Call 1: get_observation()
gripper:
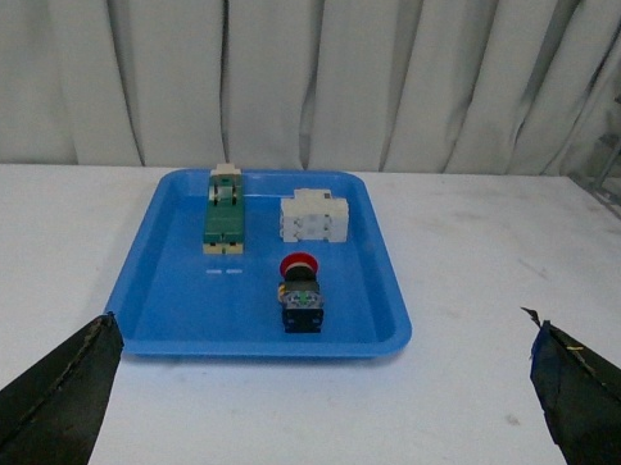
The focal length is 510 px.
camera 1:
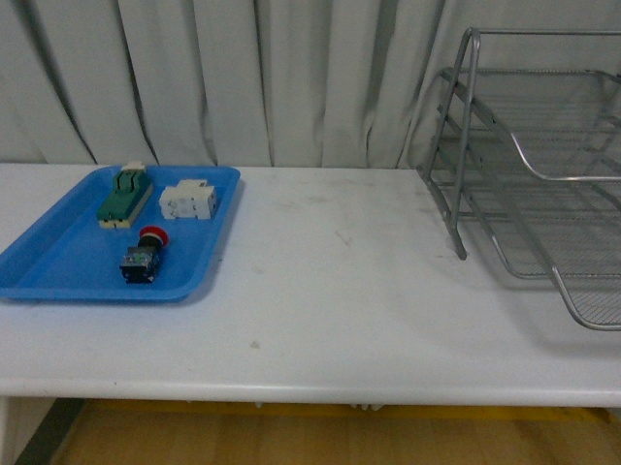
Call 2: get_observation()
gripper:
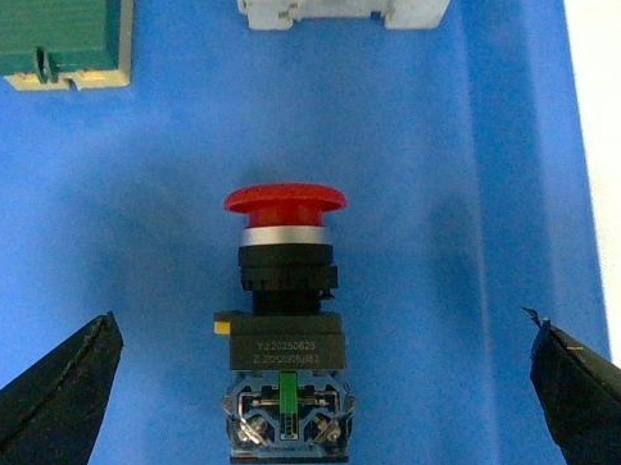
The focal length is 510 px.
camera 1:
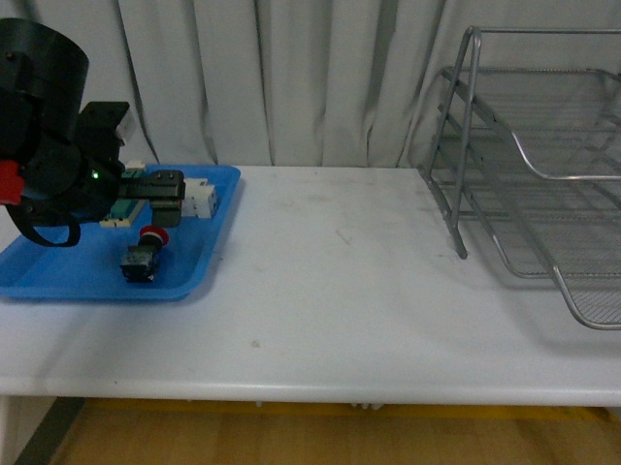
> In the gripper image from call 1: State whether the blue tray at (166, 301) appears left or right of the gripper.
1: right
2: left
2
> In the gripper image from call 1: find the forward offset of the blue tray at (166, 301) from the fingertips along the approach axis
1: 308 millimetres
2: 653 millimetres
1
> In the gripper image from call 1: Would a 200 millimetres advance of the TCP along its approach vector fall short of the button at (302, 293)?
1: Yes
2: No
1
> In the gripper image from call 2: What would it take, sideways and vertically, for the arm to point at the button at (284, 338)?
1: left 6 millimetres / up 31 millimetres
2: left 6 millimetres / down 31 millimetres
2
